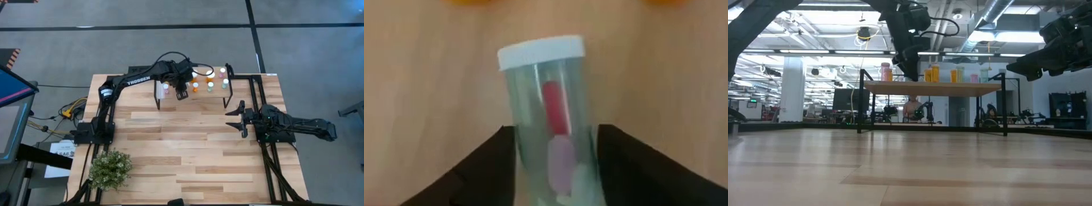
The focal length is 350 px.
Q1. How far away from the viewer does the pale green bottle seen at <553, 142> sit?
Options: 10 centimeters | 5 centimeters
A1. 10 centimeters

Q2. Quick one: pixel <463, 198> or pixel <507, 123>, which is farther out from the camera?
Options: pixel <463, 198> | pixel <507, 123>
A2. pixel <507, 123>

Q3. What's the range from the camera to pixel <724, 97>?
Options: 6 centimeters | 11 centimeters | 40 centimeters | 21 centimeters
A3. 11 centimeters

